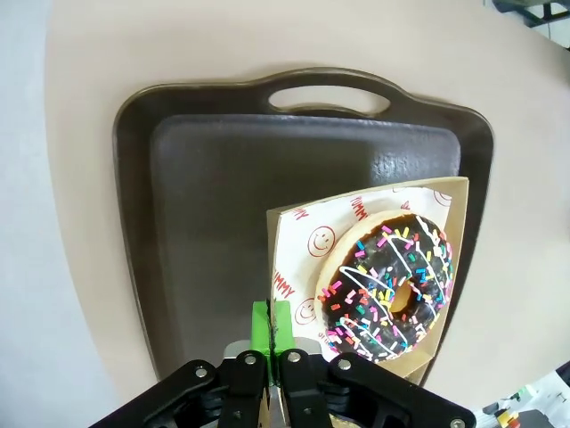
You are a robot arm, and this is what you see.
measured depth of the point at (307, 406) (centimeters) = 7.6
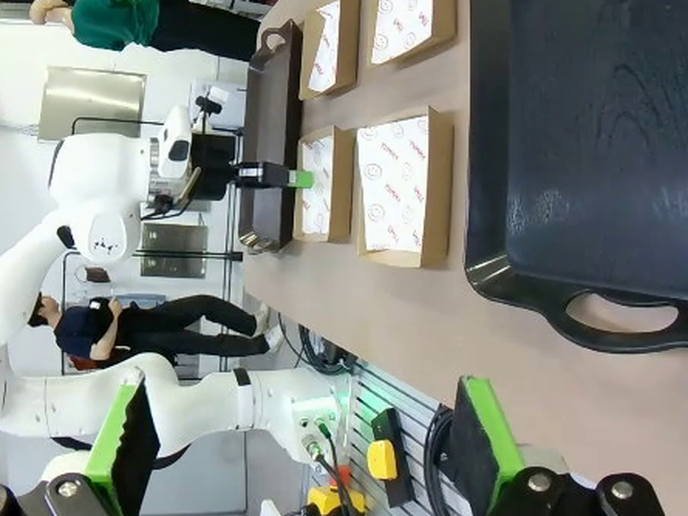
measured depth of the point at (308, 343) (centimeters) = 106.0
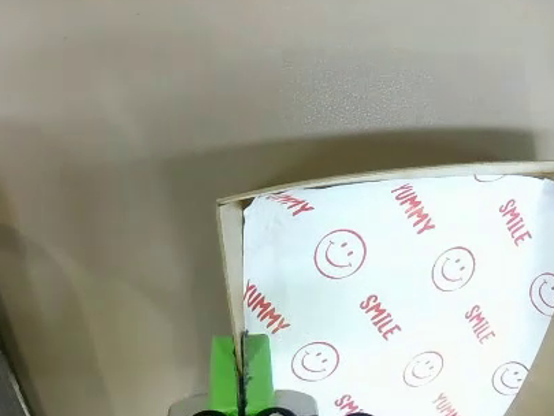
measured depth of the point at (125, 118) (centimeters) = 14.5
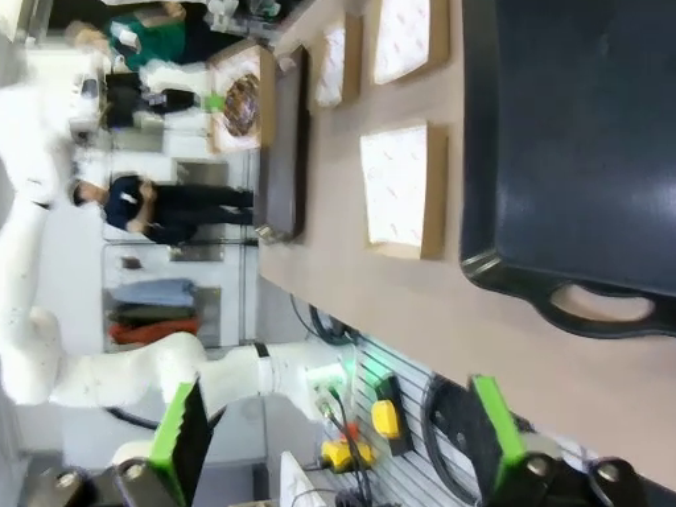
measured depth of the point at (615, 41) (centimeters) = 27.4
